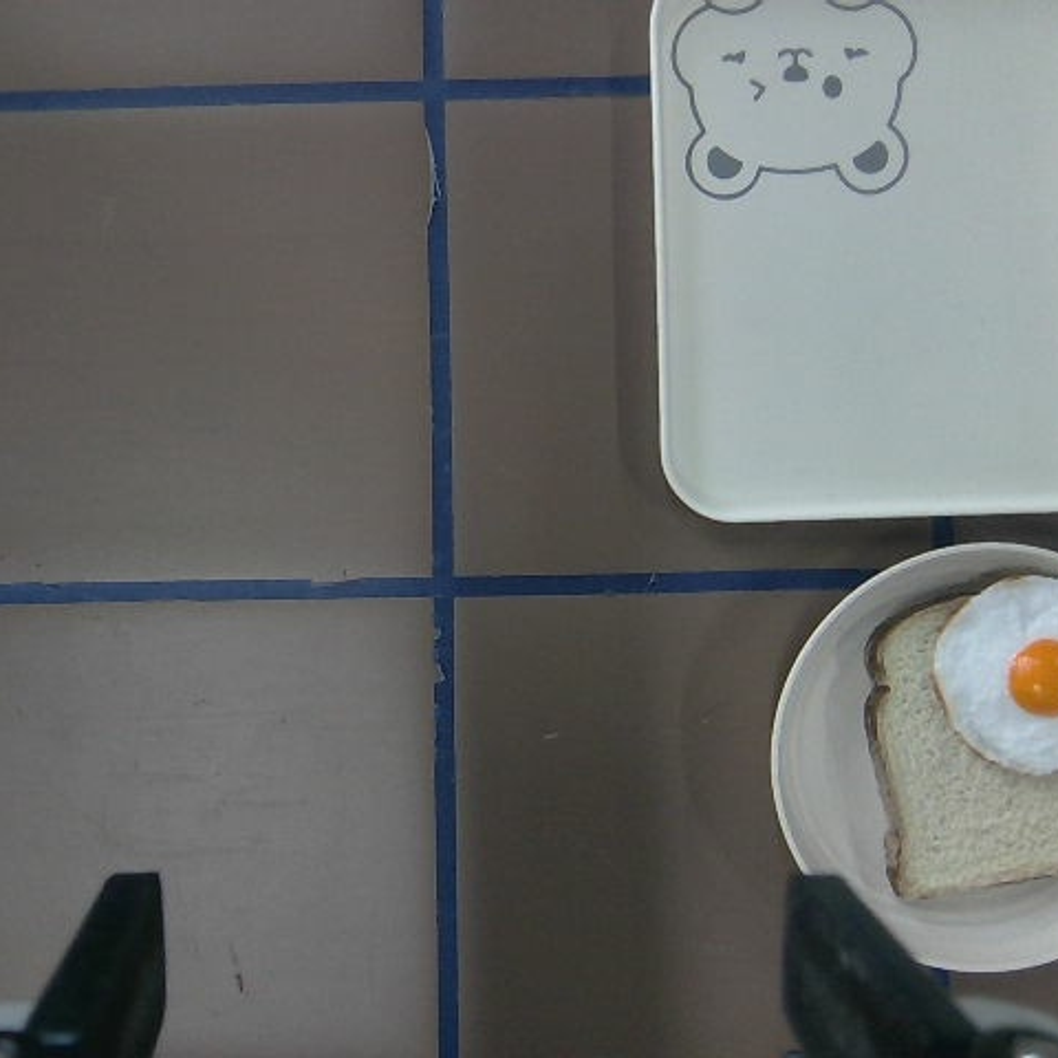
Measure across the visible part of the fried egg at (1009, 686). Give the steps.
Physical size ≈ 8.1 cm
Edges: (1009, 578), (1009, 765)
Size in pixels = 765 - 578 = 187 px
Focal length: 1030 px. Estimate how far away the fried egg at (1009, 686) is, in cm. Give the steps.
Depth = focal length · physical size / size in pixels = 1030 · 8.1 / 187 = 44.6 cm
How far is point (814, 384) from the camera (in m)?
0.484
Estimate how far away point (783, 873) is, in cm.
50.2
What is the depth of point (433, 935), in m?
0.508
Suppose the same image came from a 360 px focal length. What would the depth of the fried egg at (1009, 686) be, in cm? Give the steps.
Depth = focal length · physical size / size in pixels = 360 · 8.1 / 187 = 15.6 cm
